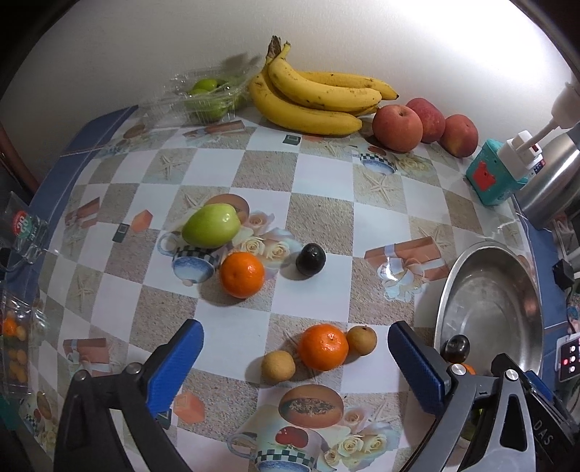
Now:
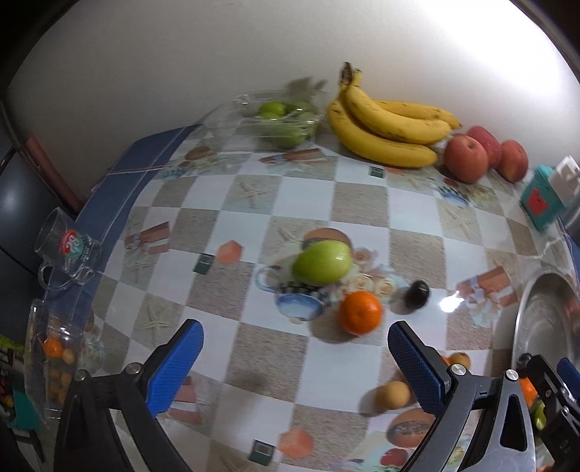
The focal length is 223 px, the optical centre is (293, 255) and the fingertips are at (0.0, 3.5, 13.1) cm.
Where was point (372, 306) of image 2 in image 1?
[250, 267]
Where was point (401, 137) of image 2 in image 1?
[320, 105]
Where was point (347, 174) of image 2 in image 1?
[259, 143]
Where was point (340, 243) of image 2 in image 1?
[228, 206]
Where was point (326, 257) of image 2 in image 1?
[210, 219]
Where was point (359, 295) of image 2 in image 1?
[236, 256]
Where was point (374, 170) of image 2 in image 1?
[289, 138]
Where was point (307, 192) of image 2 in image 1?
[216, 162]
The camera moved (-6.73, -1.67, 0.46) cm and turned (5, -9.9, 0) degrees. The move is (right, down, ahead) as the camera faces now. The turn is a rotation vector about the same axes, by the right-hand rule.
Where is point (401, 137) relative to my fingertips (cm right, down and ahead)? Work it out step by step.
Same point in image 1: (320, 105)
Lens distortion: too large to triangulate
Estimated depth ≈ 24.4 cm
Right of the camera ≈ 14.5 cm
Down from the camera ≈ -15.8 cm
Offset = (right, down, depth) − fingertips = (14.5, -15.8, 24.4) − (0.0, 3.5, 13.1) = (14.5, -19.3, 11.3) cm
Is that point where the fingertips would close? no
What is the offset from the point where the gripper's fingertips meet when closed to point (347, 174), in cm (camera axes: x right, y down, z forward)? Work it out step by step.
Same point in image 1: (259, 143)
Lens distortion: too large to triangulate
Estimated depth ≈ 27.3 cm
Right of the camera ≈ 7.1 cm
Down from the camera ≈ -10.6 cm
Offset = (right, down, depth) − fingertips = (7.1, -10.6, 27.3) − (0.0, 3.5, 13.1) = (7.1, -14.1, 14.2) cm
Is that point where the fingertips would close? no
